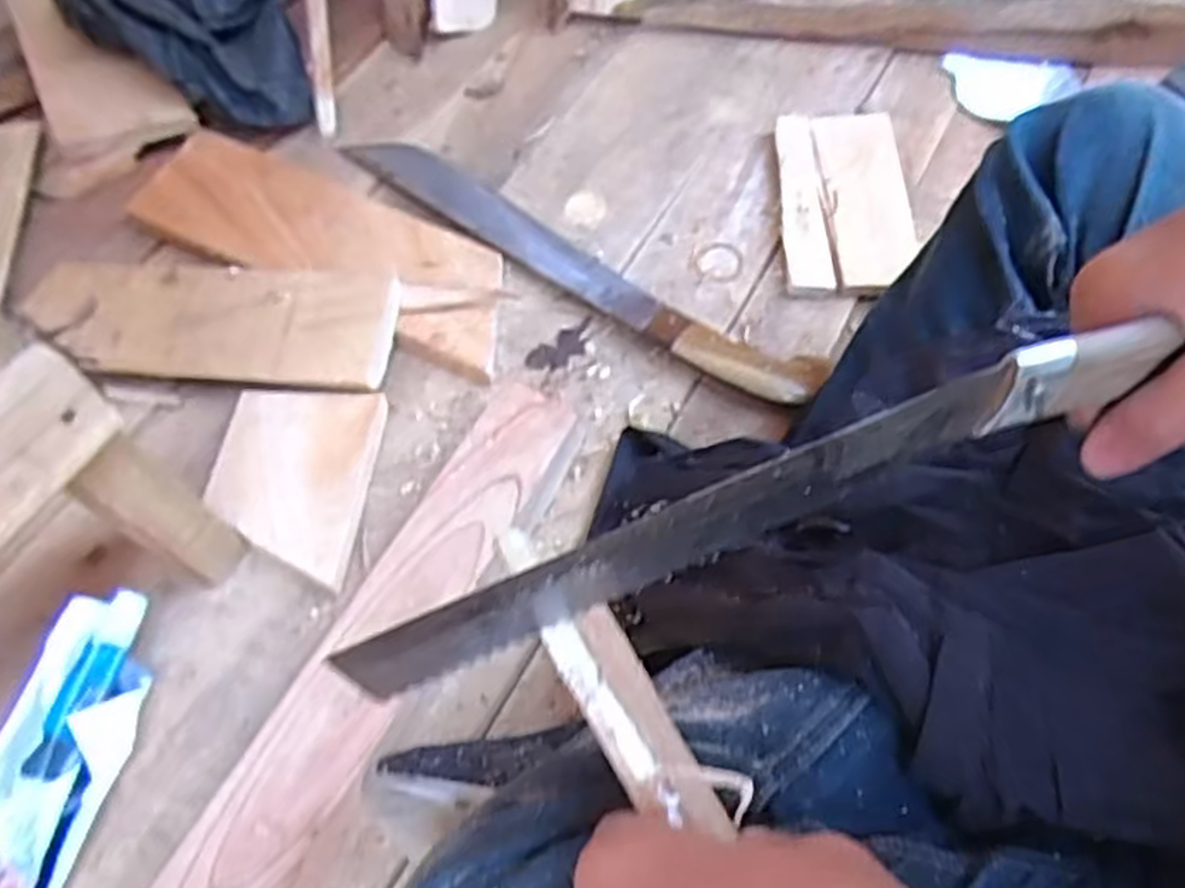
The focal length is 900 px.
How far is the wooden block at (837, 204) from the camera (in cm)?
69.7
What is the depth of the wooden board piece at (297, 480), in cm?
56.5
